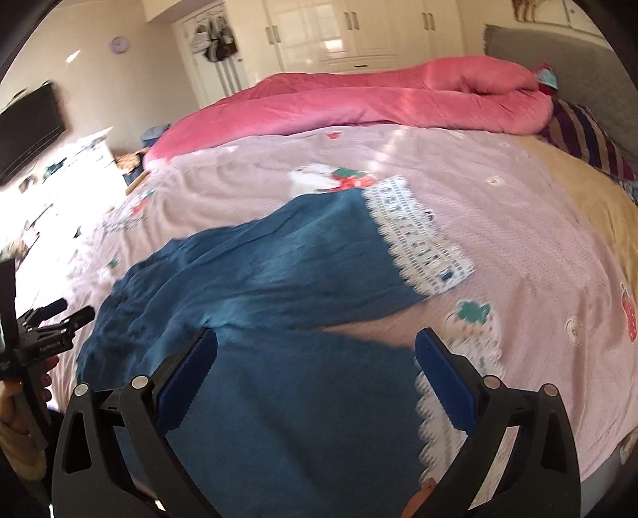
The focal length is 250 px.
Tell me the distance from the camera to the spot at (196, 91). Around 2459 millimetres.
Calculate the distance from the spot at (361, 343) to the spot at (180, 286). They're about 217 millimetres apart.
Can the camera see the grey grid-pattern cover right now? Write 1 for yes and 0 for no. 0
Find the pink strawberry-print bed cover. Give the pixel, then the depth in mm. (518, 246), 217 millimetres
